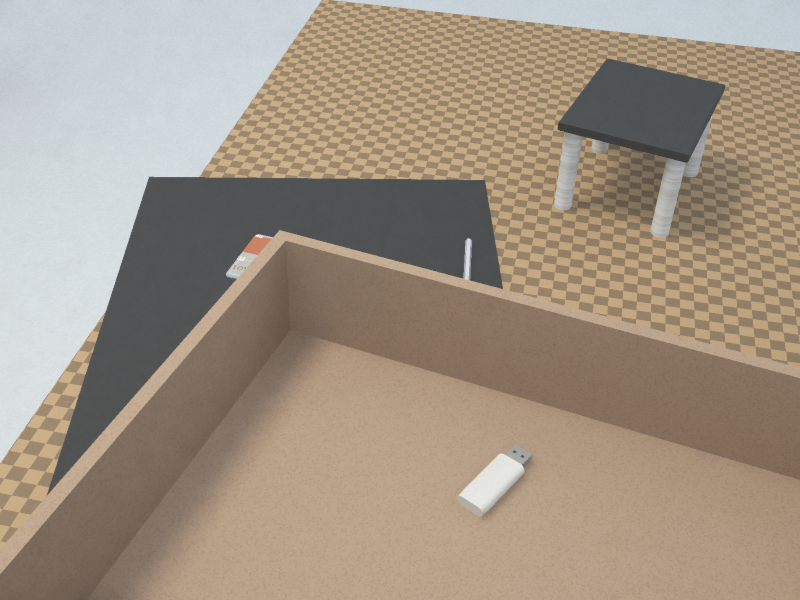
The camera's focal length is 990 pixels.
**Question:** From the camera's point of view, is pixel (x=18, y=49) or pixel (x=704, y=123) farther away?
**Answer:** pixel (x=18, y=49)

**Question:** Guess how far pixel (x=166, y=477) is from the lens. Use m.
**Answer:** ~0.537 m

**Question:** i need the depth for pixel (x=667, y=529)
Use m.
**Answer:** ~0.532 m

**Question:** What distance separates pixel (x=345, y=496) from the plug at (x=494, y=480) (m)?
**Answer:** ~0.082 m

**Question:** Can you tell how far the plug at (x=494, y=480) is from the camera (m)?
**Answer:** ~0.546 m

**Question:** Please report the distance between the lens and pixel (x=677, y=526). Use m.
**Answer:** ~0.534 m

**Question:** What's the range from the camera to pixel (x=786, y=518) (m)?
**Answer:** ~0.540 m

